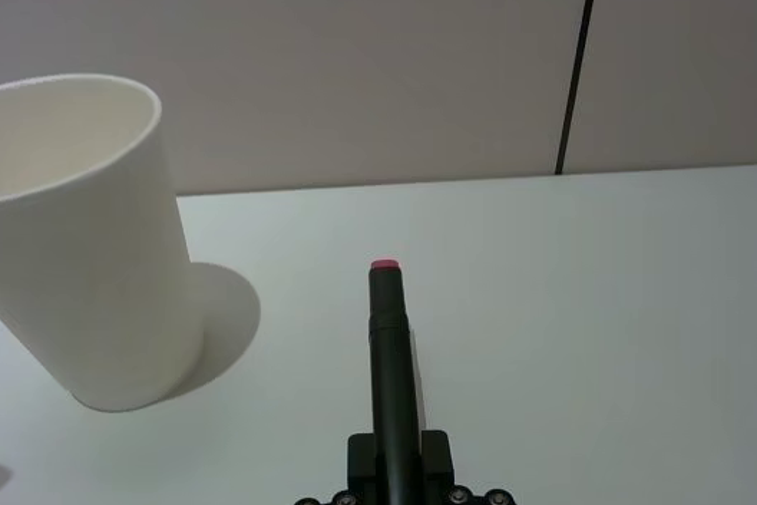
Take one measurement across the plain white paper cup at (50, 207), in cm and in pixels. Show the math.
Real size ≈ 13.3 cm
Edge pixels: (26, 81), (90, 406)
Size in pixels = √((90 - 26)² + (406 - 81)²) = 331 px
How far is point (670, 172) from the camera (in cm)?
36.0
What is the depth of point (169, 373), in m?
0.243
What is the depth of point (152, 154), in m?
0.190
